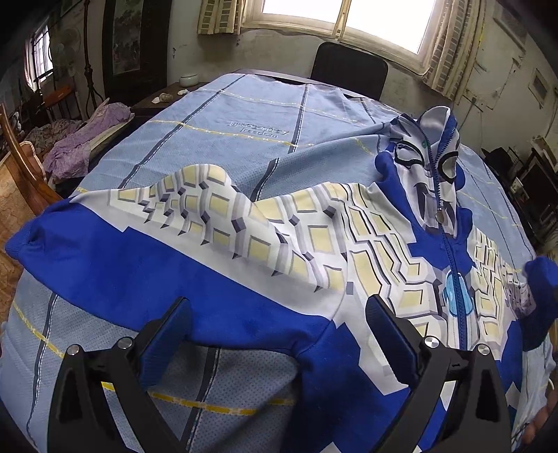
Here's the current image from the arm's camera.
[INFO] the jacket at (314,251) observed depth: 16.4 cm.
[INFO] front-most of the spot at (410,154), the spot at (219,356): The spot at (219,356).
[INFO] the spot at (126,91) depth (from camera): 100.9 cm.
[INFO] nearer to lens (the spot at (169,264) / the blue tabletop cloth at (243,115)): The spot at (169,264).
